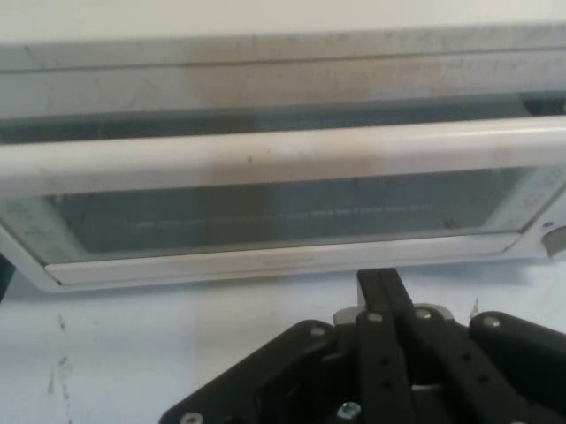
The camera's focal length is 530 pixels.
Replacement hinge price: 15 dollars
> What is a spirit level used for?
It is used to check whether a surface is level or upright.
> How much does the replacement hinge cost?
15 dollars
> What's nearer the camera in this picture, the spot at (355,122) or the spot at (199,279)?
The spot at (355,122).
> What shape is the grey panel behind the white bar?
It is roughly a wide rectangle.
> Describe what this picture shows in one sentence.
A black gripper is in front of a scuffed white appliance or cabinet front with a long horizontal bar across a glass-like panel.
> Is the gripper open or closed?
It looks closed, with its fingers together.
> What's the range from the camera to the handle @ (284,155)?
Roughly 22.7 centimeters.
